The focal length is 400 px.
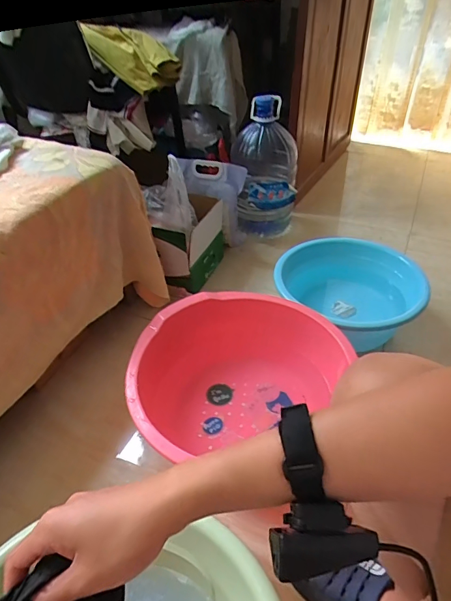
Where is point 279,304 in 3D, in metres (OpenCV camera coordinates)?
(0.137, 0.009, 1.014)

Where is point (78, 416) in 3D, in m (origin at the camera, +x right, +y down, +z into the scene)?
(-0.369, 0.290, 1.012)

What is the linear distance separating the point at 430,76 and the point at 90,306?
2.17 metres

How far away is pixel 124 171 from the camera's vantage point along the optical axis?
1.07 meters

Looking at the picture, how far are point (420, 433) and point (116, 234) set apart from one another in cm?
97.1

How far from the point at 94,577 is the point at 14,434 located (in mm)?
811

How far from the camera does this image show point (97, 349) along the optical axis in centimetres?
117.1

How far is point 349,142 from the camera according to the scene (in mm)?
2398

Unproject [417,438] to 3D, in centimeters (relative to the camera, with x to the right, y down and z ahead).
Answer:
(12.9, 9.3, 27.2)

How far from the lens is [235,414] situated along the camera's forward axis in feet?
3.10

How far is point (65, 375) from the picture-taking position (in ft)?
3.58

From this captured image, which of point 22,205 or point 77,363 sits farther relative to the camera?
point 77,363

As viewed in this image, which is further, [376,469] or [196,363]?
[196,363]

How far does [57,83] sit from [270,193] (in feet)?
2.63

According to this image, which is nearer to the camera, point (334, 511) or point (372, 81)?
point (334, 511)

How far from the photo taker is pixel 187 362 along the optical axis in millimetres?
986

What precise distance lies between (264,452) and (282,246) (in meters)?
1.41

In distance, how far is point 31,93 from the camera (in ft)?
4.67

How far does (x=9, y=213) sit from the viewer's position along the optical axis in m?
0.82

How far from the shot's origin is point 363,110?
2344 millimetres

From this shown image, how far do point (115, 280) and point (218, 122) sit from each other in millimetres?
1056

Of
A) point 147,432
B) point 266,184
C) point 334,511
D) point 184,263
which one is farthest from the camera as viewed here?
point 266,184

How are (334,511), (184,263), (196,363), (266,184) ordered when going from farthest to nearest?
(266,184), (184,263), (196,363), (334,511)
